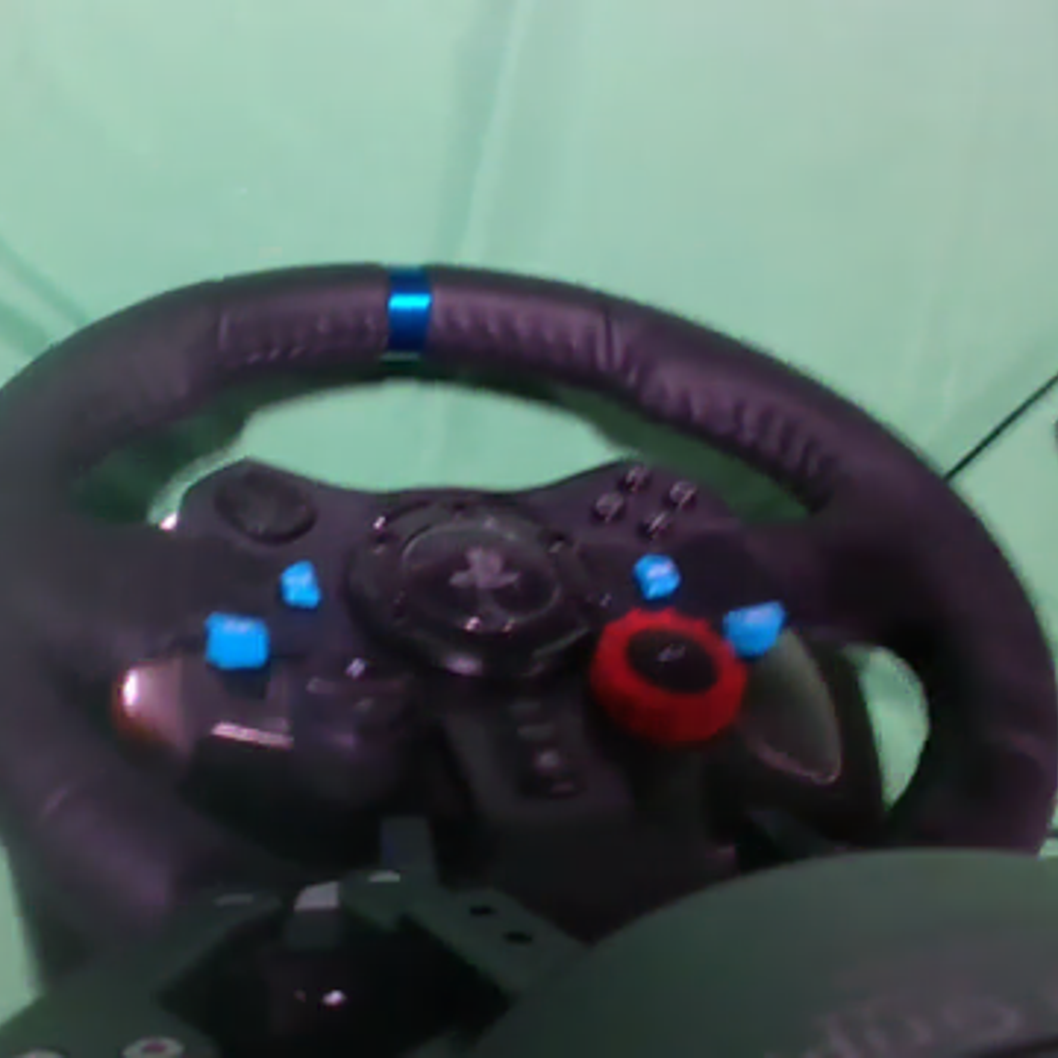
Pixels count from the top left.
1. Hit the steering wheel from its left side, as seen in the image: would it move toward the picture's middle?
yes
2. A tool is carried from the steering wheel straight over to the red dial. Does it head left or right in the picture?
right
